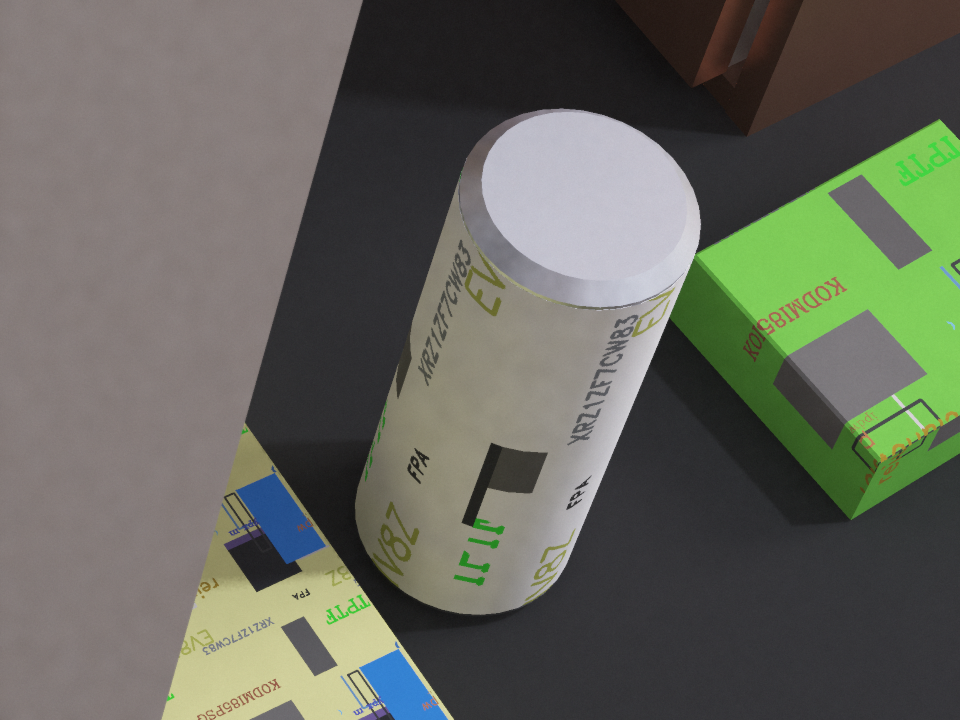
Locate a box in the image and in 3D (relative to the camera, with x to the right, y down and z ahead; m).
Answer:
(846, 319), at (0.090, -0.010, 0.993)

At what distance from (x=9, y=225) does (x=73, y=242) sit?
0.037 feet

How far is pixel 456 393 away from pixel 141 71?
1.548 feet

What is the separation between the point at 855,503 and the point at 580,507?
0.09 meters

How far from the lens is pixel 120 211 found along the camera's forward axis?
1.430ft

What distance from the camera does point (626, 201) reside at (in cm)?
86.1

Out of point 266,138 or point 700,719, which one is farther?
point 700,719

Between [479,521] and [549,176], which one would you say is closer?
[549,176]

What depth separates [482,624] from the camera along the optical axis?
95.2 cm

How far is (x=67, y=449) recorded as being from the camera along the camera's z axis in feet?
1.55

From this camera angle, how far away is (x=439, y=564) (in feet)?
3.06

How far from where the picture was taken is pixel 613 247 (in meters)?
0.85

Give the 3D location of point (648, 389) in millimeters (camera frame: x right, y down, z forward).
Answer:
(42, 7, 1002)

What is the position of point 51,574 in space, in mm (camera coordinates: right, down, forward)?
(-53, 26, 497)

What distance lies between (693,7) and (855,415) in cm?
12.3

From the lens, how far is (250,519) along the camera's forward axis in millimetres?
920

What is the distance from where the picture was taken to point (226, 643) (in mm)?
899

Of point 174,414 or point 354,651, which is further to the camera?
point 354,651
